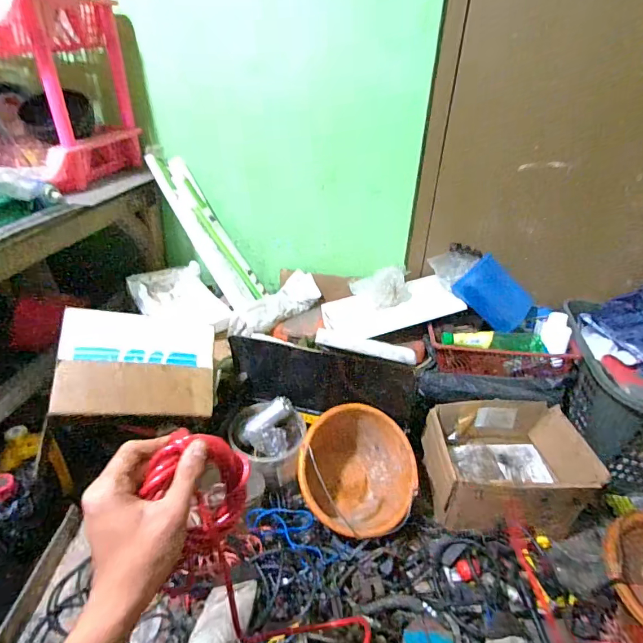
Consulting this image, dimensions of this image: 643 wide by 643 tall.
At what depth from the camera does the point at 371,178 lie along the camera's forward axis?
3.251 feet

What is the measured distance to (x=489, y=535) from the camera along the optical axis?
82.5 centimetres

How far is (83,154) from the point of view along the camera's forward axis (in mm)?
928

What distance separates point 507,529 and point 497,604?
0.442ft

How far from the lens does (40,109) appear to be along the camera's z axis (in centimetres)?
86.4

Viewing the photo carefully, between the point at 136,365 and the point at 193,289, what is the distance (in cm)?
43.4

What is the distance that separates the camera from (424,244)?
1110 millimetres

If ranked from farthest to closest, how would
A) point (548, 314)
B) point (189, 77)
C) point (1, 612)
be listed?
point (548, 314)
point (189, 77)
point (1, 612)

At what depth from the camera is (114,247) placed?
1.070 meters

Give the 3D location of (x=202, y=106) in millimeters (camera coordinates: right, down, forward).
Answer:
(-270, -488, 932)

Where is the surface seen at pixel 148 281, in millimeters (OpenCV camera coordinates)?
(-465, -107, 1105)

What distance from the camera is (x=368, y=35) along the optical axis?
82.8 centimetres

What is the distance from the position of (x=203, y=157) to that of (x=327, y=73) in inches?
13.95

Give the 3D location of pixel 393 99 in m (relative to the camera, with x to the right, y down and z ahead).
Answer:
(0.157, -0.482, 0.892)

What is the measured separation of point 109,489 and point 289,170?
843 mm

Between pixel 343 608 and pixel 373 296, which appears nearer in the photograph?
pixel 343 608

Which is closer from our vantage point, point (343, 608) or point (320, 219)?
point (343, 608)

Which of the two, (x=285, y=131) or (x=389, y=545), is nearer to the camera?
(x=389, y=545)

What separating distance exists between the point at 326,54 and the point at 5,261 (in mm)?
741

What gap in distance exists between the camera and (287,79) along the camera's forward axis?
87.8cm

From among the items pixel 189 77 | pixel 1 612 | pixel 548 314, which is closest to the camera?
pixel 1 612

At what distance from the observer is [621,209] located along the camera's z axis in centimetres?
101.3

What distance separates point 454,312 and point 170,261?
82.1cm
